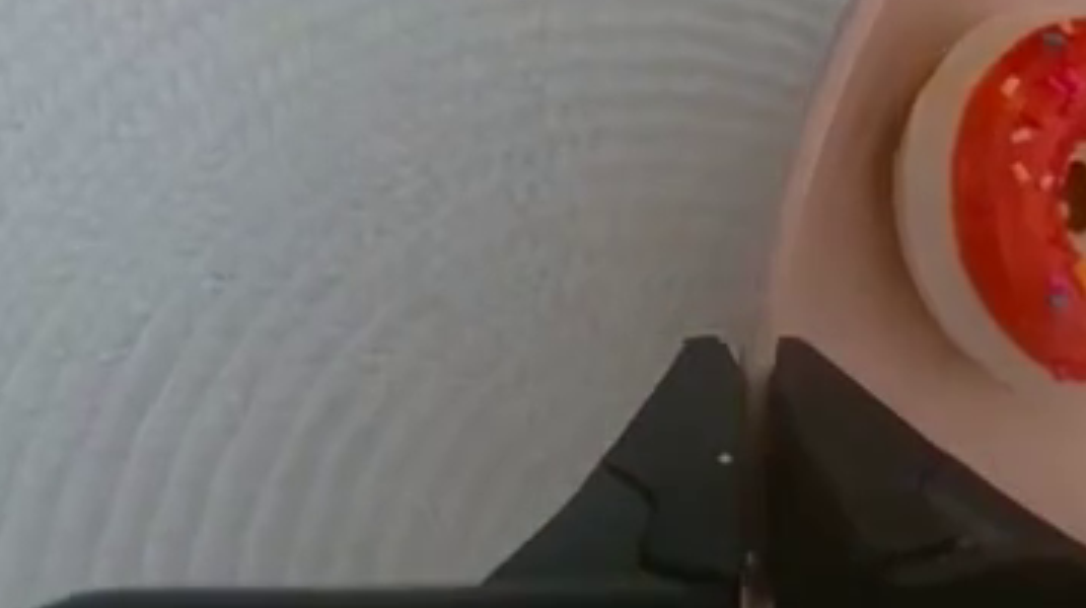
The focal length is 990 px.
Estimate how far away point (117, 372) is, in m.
0.12
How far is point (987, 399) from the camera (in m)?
0.13
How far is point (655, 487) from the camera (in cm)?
7.0
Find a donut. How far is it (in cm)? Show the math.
Position in the image: (1075, 165)
Edge pixels: (1078, 19), (1078, 384)
Span in the image = 384 − 19 = 365 px
Real span ≈ 4.3 cm
Distance from the camera = focal length × real span ÷ span in the image = 990 × 4.3 ÷ 365 = 11.7 cm
